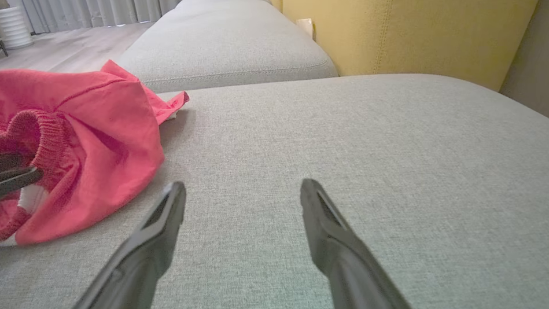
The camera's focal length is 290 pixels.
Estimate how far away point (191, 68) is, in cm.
61.6
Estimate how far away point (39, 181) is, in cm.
19.4
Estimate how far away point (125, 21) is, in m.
3.491
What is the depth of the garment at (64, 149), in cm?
21.2
